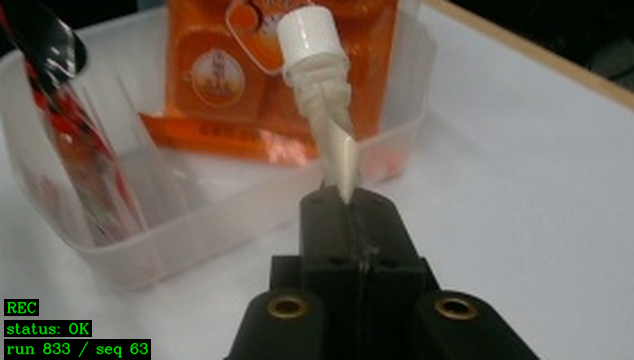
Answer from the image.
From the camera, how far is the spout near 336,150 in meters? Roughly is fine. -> Around 0.11 m.
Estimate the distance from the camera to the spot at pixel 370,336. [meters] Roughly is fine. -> Around 0.08 m.
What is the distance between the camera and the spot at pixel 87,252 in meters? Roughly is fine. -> Around 0.23 m.
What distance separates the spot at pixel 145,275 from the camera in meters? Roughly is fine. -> Around 0.26 m.
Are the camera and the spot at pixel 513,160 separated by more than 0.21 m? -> Yes.
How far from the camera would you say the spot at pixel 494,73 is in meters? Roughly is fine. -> Around 0.43 m.
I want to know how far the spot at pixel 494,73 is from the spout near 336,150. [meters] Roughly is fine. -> Around 0.36 m.
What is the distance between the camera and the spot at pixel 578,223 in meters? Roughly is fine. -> Around 0.31 m.
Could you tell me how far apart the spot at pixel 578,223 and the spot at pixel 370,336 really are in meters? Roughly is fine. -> Around 0.28 m.
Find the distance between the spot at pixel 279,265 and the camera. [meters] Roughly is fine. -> Around 0.09 m.
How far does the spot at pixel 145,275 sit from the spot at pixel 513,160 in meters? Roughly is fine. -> Around 0.26 m.
